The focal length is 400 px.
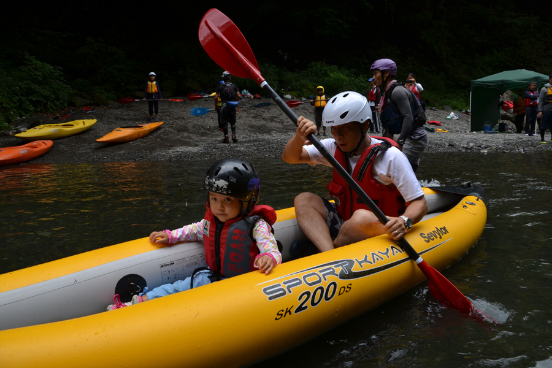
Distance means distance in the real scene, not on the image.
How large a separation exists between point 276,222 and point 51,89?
39.4 feet

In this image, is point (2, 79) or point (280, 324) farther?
point (2, 79)

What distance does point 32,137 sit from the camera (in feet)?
30.5

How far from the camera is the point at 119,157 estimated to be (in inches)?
341

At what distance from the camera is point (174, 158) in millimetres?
8477

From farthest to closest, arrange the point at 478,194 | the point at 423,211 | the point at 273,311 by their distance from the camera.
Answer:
1. the point at 478,194
2. the point at 423,211
3. the point at 273,311

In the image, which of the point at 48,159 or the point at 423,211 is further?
the point at 48,159

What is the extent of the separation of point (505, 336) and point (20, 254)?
3.77 meters

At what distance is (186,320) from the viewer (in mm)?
1695

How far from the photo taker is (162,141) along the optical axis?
10102 millimetres

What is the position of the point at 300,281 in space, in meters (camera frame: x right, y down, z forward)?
(0.12, 0.49, 2.04)

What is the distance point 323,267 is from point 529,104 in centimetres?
1183

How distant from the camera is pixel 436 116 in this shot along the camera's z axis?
51.1 ft

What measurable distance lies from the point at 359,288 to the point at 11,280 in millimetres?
1810

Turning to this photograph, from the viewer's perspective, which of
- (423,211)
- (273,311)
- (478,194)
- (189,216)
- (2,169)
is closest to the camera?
(273,311)

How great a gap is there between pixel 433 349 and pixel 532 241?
2.01 metres

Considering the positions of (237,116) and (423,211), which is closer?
(423,211)

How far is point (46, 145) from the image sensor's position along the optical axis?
29.6 feet

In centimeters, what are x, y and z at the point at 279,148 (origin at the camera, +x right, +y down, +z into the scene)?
(8, -81, 930)

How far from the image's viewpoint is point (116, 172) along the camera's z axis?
7160mm

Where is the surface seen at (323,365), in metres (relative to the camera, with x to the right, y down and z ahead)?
(0.24, 0.90, 2.00)

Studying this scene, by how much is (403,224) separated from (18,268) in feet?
9.95

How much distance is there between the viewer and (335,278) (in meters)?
2.14
